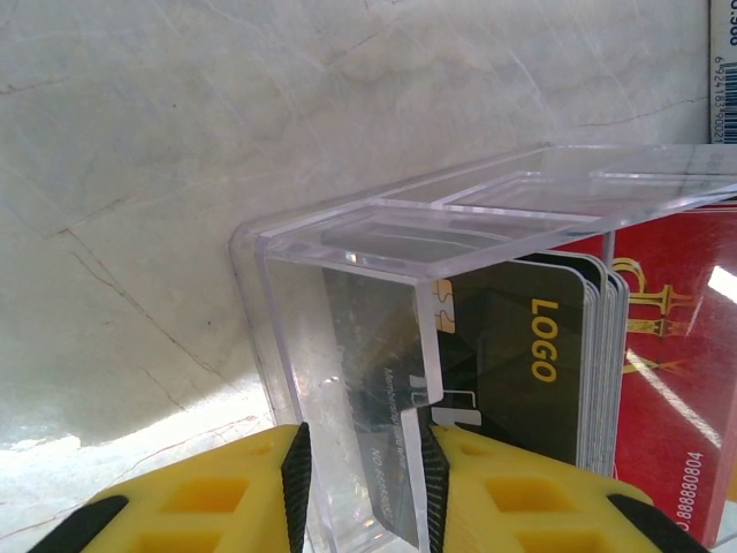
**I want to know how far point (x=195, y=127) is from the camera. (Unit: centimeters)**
8.6 cm

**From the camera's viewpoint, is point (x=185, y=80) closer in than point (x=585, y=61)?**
yes

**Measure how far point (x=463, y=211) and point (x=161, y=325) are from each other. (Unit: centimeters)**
6.8 cm

